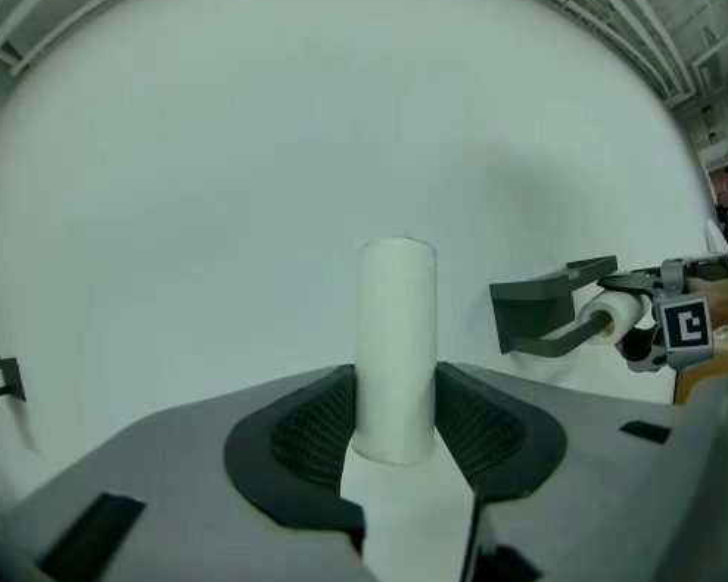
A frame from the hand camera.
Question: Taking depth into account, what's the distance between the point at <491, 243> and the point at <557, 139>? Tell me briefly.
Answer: About 13.2 inches apart.

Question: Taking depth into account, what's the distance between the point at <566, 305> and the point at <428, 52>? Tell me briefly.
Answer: About 21.5 inches apart.

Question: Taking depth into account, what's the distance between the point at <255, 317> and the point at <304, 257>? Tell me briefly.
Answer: About 3.7 inches apart.

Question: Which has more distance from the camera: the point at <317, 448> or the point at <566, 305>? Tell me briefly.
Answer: Looks like the point at <566, 305>.

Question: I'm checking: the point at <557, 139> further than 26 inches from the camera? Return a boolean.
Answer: false

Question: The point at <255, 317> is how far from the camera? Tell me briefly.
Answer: The camera is 10.3 inches from the point at <255, 317>.

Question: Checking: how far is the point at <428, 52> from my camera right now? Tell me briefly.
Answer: Maybe 10.9 inches.

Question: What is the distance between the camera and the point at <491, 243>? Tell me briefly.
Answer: Somewhere near 10.9 inches.

